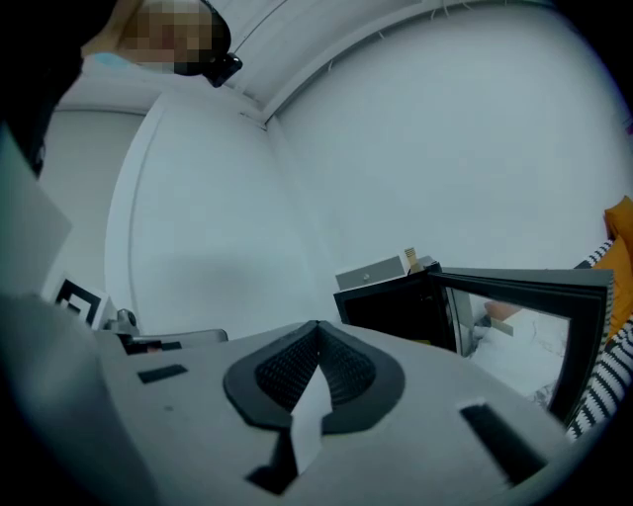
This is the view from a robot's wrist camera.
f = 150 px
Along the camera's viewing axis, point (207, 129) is 0.695 m out.
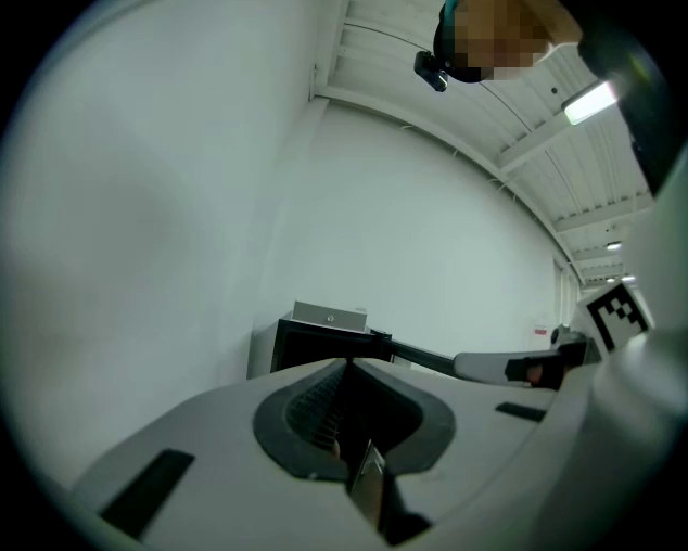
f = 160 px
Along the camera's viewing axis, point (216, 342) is 0.605 m out.
